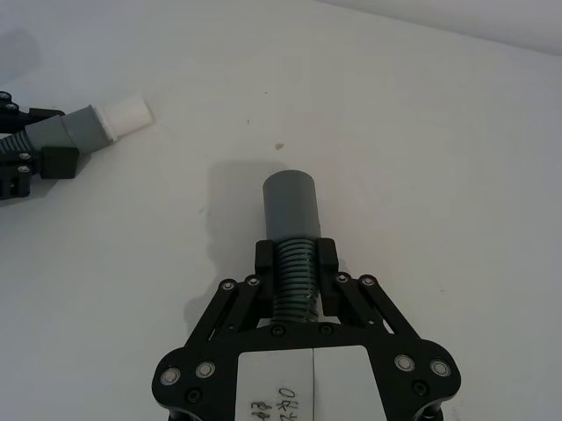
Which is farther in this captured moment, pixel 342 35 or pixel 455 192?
pixel 342 35

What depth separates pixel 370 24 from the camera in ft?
0.886

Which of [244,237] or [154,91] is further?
[154,91]

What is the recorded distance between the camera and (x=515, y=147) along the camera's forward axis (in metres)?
0.216

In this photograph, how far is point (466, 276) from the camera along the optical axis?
0.591 ft

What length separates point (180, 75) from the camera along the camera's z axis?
24.4 centimetres

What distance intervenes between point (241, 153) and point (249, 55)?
0.088 m

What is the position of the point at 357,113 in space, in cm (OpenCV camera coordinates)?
(5.0, -6.4, 22.9)

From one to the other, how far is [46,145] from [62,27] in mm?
140

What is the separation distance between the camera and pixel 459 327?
0.169m

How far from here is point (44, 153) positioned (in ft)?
0.596

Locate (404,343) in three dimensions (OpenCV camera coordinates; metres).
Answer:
(0.039, 0.042, 0.109)

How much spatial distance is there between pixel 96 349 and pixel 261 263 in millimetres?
91

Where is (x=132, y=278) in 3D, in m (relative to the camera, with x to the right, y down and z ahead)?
(-0.079, 0.036, 0.179)

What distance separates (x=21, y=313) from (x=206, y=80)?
0.178 metres

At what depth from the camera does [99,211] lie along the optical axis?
196 mm

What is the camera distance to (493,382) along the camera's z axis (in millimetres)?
158

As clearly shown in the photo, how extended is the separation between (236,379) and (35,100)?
0.789ft

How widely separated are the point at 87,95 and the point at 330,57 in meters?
0.174

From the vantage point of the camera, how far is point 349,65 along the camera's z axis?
24.9cm
